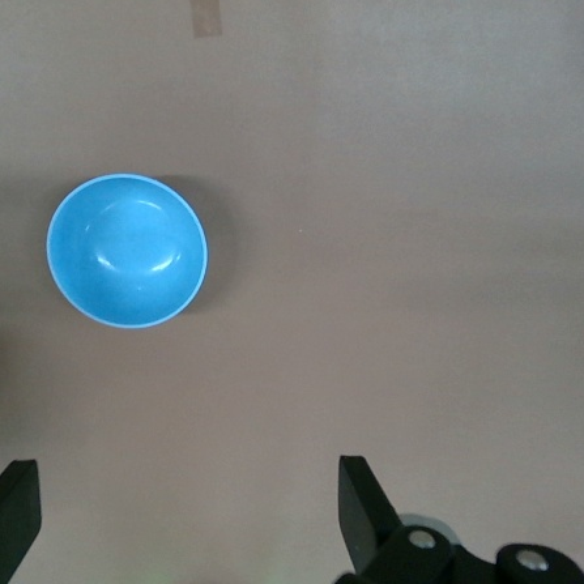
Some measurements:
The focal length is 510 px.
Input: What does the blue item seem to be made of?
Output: It seems to be made of smooth, shiny plastic.
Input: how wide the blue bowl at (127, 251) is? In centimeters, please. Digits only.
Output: 13.7
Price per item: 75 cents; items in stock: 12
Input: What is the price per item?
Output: The price per item is 75 cents.
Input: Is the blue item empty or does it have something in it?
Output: It is empty.
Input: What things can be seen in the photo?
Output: A blue bowl, a plain greyish-beige surface with a small strip of tan tape, and parts of a black gripper are in view.
